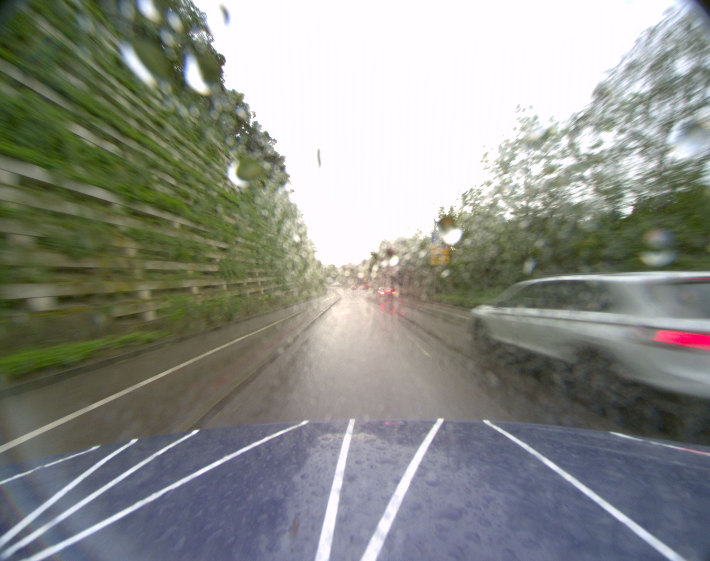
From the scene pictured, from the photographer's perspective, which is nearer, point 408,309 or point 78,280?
point 78,280

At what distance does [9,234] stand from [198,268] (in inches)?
214

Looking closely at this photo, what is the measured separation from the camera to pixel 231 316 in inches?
379

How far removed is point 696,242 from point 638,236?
1622 millimetres

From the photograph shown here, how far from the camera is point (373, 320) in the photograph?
39.9 ft

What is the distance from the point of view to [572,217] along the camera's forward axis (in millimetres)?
8845

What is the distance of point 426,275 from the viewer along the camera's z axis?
1012 inches

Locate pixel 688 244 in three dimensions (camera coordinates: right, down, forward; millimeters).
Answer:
(9196, -984, 7313)

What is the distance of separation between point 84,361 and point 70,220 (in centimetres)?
339

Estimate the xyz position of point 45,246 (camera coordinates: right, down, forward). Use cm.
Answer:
(-616, -67, 517)

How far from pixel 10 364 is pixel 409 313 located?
13543 millimetres

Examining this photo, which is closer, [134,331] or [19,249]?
[19,249]

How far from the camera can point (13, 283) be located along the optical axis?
4493 millimetres

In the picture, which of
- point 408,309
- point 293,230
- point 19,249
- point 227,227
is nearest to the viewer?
point 19,249

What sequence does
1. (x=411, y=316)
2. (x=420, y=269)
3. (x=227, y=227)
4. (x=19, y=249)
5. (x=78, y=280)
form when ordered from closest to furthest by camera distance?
1. (x=19, y=249)
2. (x=78, y=280)
3. (x=411, y=316)
4. (x=227, y=227)
5. (x=420, y=269)

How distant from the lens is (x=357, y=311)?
53.6ft

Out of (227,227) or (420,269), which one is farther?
(420,269)

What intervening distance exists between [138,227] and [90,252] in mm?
2439

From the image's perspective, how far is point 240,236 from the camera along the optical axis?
14740mm

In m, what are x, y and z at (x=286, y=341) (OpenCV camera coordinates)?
(-1.96, 1.74, 7.37)

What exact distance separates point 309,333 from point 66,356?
5.94m

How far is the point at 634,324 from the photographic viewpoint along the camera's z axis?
2.59m

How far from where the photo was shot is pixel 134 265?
23.2ft
